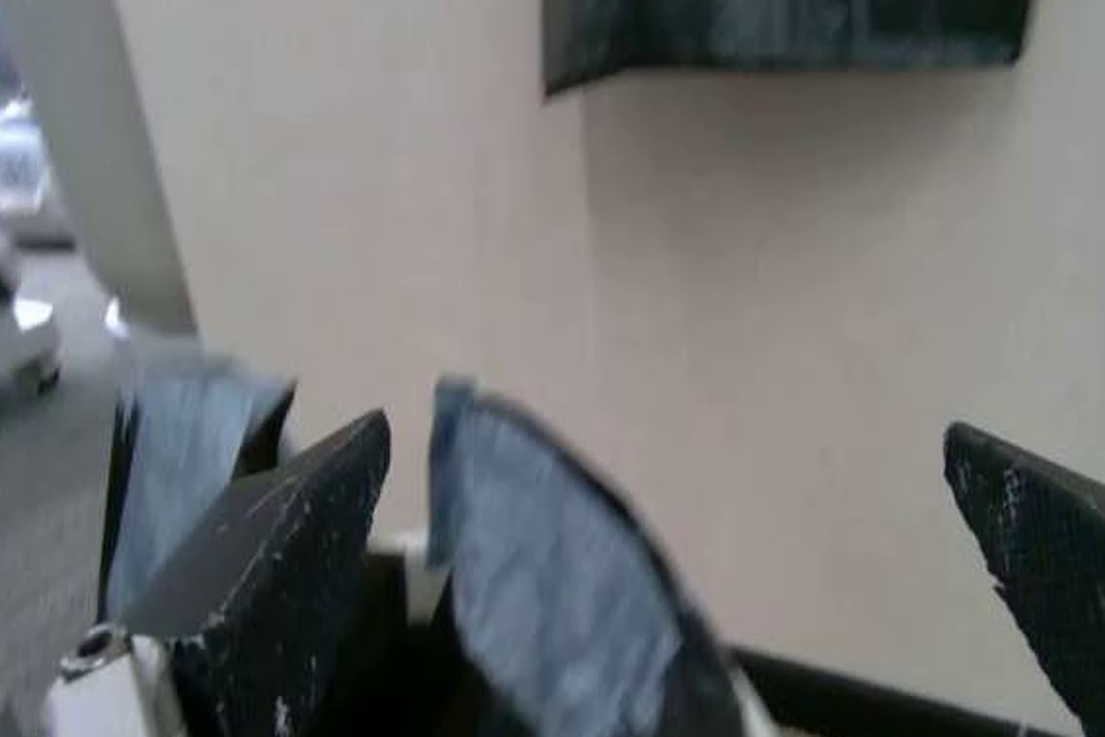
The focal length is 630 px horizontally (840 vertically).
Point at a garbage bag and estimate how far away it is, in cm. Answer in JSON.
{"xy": [622, 6], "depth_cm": 31.0}
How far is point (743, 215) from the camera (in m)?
0.435
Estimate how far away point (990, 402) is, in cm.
41.7
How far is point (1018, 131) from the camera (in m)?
0.362
